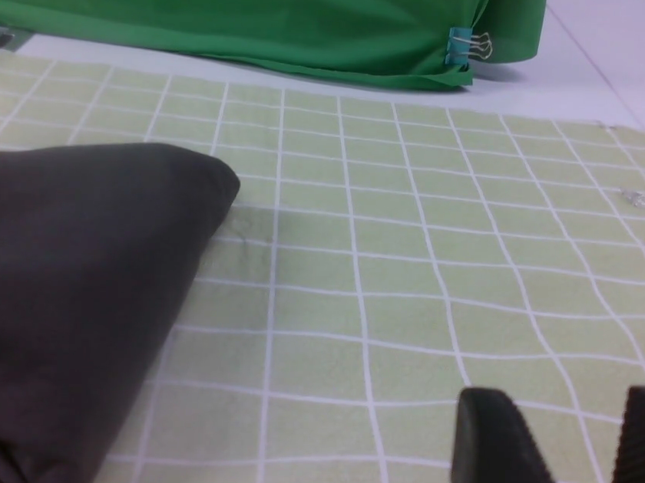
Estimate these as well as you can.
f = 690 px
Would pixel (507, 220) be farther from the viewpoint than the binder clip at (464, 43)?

Nope

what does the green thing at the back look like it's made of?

it looks like it's made of fabric.

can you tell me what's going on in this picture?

a pale green surface with a white grid has a large dark object on the left, dark gripper tips at the bottom right, and green fabric held by a clip at the back.

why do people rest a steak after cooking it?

resting lets the juices settle so less runs out when you cut it.

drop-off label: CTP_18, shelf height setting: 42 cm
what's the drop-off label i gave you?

it's CTP_18

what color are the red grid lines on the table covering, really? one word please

white

